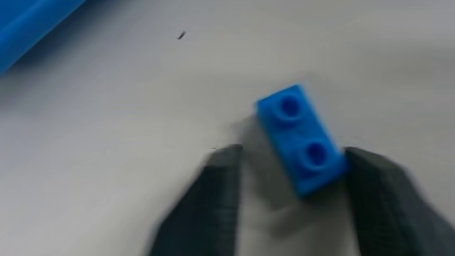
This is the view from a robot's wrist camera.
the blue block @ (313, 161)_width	0.015 meters
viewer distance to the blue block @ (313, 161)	0.098 meters
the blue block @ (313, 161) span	0.031 meters
